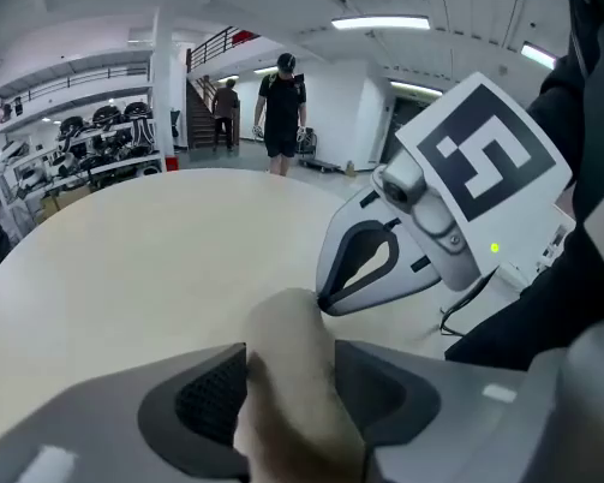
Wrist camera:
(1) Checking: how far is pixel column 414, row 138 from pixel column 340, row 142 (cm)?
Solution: I get 489.1 centimetres.
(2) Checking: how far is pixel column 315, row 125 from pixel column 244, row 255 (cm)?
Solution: I get 513.4 centimetres.
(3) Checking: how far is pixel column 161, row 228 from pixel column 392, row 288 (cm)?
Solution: I get 38.4 centimetres.
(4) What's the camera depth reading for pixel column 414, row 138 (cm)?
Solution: 9.1 centimetres.
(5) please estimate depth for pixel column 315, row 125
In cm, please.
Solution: Approximately 436.1 centimetres.
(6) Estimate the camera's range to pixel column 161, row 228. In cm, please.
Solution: I'd estimate 29.5 centimetres.
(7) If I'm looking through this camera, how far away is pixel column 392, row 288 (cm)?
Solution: I'd say 12.2 centimetres.
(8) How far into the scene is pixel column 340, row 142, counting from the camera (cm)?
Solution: Pixel column 340, row 142 sits about 424.1 centimetres away.
